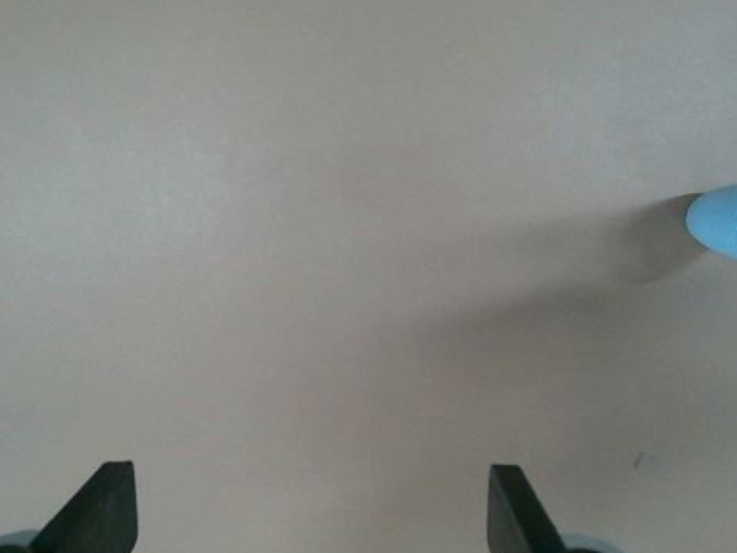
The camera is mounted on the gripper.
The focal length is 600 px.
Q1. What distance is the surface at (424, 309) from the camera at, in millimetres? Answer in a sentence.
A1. Along the camera's viewing axis, the surface at (424, 309) is 630 millimetres out.

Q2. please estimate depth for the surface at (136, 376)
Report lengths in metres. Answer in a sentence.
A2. Seen from the camera, the surface at (136, 376) lies at a depth of 0.625 metres.

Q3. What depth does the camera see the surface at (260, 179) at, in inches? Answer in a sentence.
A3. In camera coordinates, the surface at (260, 179) has a depth of 23.9 inches.

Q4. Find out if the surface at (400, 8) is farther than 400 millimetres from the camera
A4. Yes.

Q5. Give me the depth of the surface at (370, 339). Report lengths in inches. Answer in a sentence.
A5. The depth of the surface at (370, 339) is 24.9 inches.

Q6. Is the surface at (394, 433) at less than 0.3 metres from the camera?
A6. No.

